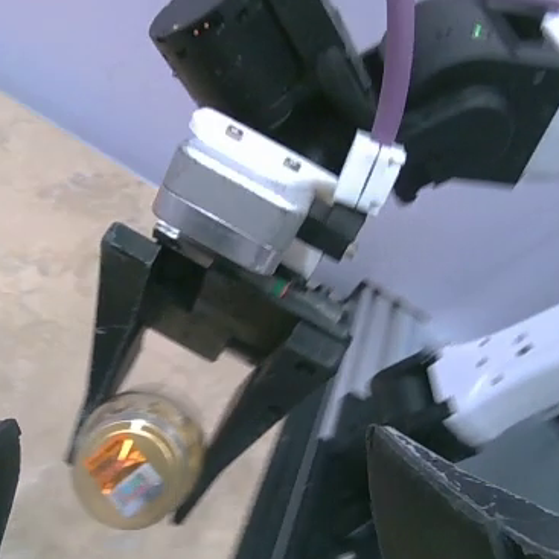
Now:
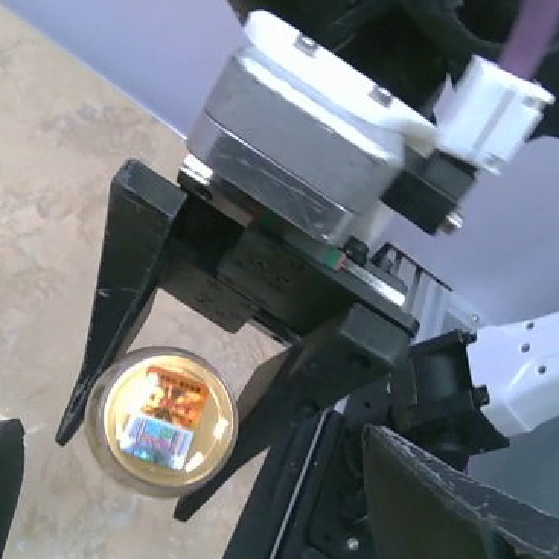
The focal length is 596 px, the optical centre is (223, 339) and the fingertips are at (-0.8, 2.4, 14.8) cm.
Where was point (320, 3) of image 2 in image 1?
[259, 92]
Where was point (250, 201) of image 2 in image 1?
[206, 248]
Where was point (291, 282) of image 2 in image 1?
[248, 310]
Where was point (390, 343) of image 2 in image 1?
[329, 352]
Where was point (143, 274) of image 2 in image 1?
[131, 313]
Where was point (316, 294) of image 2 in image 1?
[268, 319]
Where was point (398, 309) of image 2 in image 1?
[332, 324]
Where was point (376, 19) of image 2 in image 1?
[304, 101]
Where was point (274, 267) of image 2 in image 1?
[234, 299]
